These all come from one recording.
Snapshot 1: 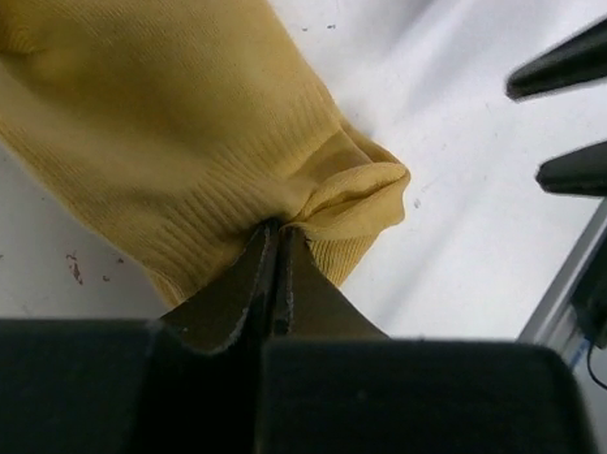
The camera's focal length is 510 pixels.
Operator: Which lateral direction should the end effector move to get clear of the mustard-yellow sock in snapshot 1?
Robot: right
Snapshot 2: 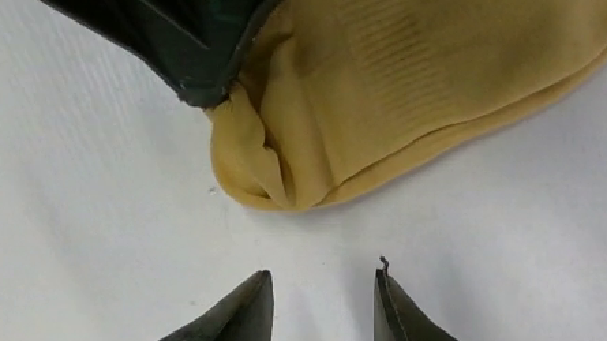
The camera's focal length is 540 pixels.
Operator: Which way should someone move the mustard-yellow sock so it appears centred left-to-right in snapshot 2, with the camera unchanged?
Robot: left
